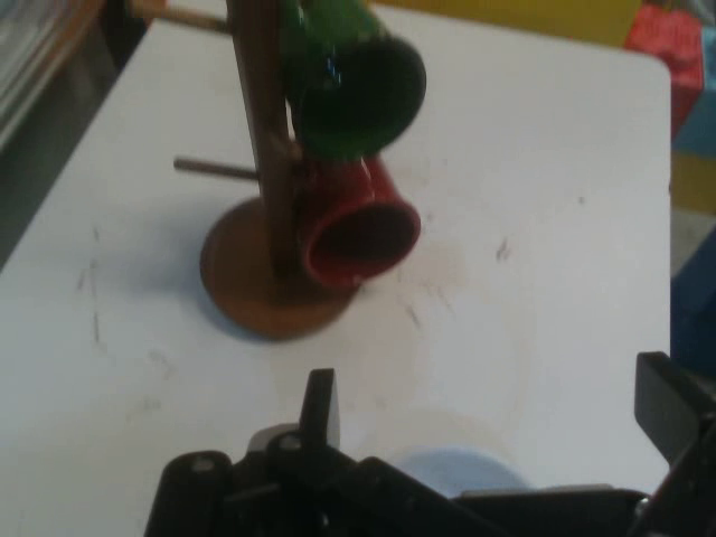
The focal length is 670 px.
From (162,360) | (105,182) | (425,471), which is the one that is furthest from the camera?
(105,182)

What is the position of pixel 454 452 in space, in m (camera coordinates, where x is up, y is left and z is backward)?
(-0.126, -0.065, -0.463)

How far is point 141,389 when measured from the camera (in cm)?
54.1

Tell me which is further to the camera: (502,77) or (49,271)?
(502,77)

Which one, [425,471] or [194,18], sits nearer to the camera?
[194,18]

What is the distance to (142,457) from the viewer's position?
51.4 cm

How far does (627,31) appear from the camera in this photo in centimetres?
105.6

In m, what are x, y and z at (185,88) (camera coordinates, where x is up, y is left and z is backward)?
(0.190, 0.184, -0.721)

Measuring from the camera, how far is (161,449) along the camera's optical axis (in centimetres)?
51.7

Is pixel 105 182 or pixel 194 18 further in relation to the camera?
pixel 105 182

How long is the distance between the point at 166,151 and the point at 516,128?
0.36m

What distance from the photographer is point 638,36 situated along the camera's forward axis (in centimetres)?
110.0

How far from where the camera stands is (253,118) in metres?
0.44

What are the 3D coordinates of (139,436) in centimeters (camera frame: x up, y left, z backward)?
(-13.0, 16.8, -52.2)

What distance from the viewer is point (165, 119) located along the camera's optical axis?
0.70 m

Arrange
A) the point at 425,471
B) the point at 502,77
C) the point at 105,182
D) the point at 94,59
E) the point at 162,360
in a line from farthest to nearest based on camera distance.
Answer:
the point at 94,59, the point at 502,77, the point at 105,182, the point at 162,360, the point at 425,471

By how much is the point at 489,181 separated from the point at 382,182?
18.6cm

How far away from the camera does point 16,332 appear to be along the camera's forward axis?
22.16 inches

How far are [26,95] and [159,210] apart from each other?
1.017 ft

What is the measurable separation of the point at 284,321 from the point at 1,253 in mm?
579

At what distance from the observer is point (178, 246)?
2.017ft

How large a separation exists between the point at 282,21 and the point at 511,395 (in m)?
0.34

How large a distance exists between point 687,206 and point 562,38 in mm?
433
